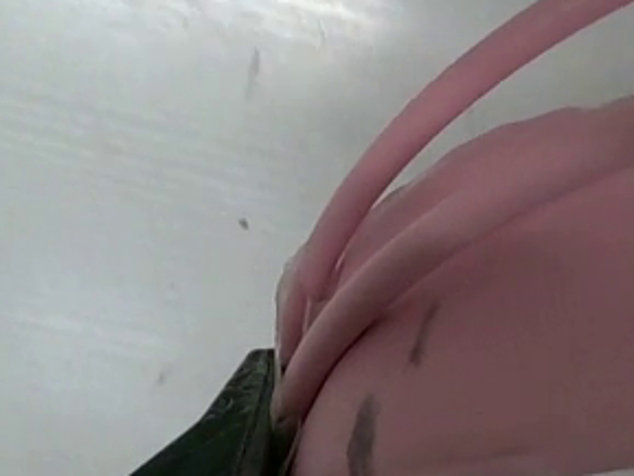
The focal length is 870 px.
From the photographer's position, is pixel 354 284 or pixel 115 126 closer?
pixel 354 284

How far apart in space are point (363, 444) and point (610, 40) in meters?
0.188

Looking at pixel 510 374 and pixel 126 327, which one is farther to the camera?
pixel 126 327

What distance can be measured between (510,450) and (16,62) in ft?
0.738

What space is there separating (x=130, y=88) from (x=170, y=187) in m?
0.032

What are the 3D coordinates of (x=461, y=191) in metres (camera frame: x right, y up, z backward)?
(0.016, 0.005, -0.097)

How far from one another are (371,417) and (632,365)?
0.027 meters

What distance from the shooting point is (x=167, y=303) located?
279 millimetres

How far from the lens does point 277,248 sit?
26.9 centimetres

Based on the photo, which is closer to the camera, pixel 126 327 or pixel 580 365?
pixel 580 365

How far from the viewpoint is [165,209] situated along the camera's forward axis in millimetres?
270

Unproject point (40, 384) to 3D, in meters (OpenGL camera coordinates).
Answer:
(-0.094, -0.050, -0.292)

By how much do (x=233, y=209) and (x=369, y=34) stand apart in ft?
0.219

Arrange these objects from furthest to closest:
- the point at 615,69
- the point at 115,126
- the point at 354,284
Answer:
1. the point at 115,126
2. the point at 615,69
3. the point at 354,284

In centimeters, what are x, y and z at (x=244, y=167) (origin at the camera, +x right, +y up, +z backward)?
(-2.2, 2.1, -26.4)

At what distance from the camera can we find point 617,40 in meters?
0.242

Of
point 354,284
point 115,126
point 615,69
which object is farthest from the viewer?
point 115,126

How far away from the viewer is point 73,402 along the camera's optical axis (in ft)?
0.959

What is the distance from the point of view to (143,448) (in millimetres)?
294

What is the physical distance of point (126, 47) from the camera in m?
0.258

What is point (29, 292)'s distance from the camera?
0.929 ft

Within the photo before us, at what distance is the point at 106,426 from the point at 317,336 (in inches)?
8.22

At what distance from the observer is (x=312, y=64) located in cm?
25.3
